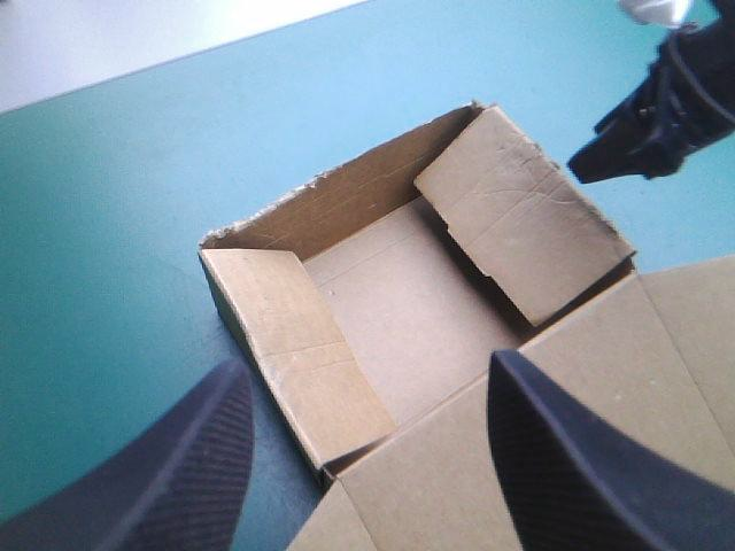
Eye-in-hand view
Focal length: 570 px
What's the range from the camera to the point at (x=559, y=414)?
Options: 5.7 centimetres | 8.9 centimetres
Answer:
8.9 centimetres
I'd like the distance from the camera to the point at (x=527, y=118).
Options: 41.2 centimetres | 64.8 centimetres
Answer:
64.8 centimetres
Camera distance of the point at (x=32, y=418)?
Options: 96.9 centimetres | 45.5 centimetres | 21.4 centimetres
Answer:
45.5 centimetres
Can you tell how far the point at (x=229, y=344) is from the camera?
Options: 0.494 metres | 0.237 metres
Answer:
0.494 metres
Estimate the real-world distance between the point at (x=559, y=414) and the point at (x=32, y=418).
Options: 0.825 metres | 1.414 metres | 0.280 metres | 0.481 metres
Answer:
0.481 metres
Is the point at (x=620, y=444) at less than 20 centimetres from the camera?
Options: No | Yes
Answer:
Yes
